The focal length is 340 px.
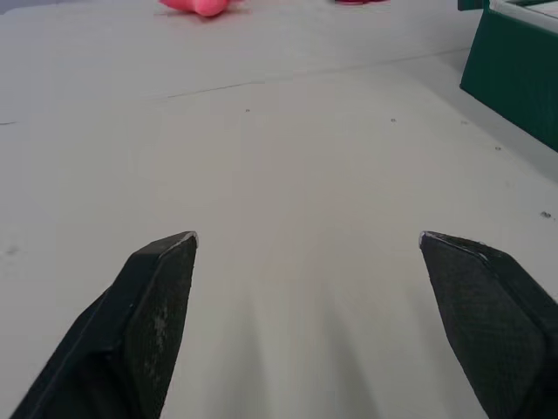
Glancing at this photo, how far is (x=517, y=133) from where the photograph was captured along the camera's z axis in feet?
0.75

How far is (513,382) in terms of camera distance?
0.204 ft

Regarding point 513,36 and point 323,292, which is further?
point 513,36

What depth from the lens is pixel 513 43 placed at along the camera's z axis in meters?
0.22

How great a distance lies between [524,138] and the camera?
225mm

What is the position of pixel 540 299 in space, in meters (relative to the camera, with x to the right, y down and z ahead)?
(0.047, 0.017, 0.062)

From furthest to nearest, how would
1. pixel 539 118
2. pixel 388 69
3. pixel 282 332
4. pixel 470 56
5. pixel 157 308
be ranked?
pixel 388 69
pixel 470 56
pixel 539 118
pixel 282 332
pixel 157 308

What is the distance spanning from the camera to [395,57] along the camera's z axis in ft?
1.09

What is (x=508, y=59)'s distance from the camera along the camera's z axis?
229 mm

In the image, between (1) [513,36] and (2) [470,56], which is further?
(2) [470,56]

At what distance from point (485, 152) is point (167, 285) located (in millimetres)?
217

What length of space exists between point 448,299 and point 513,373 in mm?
24

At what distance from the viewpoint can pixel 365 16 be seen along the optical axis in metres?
0.43

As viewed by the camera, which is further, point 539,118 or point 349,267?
point 539,118

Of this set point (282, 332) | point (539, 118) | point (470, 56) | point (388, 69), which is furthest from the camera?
point (388, 69)

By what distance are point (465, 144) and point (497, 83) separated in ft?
0.20

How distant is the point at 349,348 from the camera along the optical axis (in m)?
0.13

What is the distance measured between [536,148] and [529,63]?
0.05 meters

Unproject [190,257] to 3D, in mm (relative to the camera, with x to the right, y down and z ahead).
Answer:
(-25, 14, 96)

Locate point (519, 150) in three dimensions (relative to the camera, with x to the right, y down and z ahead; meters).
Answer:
(0.152, -0.036, 0.215)

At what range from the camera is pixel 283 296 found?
14.8 centimetres

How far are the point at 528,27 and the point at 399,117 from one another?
0.09 meters

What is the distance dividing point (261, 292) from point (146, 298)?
0.295ft
